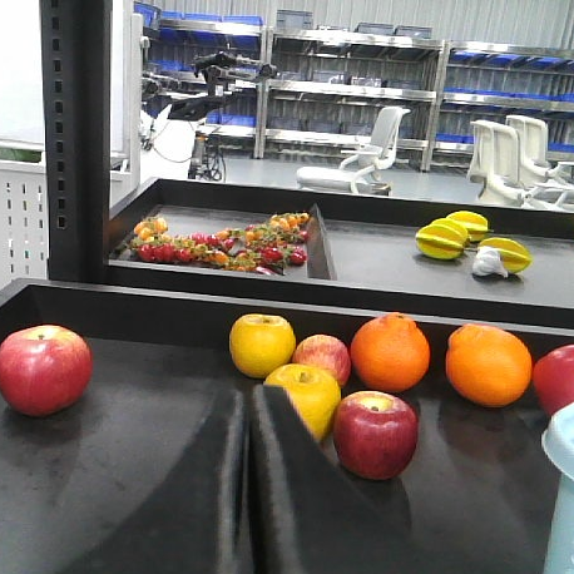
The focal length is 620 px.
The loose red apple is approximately 78mm in width.
